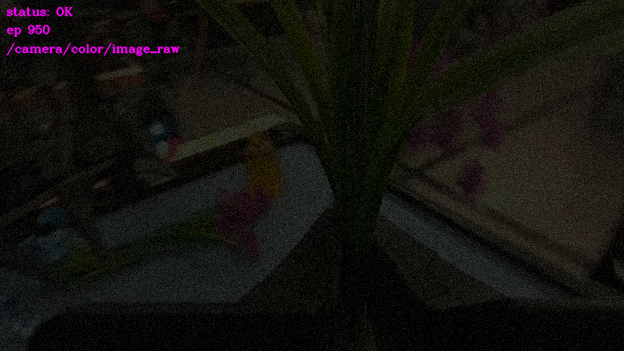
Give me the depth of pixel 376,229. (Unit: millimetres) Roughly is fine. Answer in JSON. {"value_mm": 90}
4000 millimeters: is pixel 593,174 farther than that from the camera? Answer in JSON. {"value": false}
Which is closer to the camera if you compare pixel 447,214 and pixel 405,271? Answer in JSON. {"value": "pixel 405,271"}
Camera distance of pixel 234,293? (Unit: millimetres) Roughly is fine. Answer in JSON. {"value_mm": 474}
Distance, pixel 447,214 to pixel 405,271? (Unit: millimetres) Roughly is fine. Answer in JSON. {"value_mm": 523}
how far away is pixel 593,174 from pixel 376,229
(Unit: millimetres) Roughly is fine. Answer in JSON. {"value_mm": 2583}
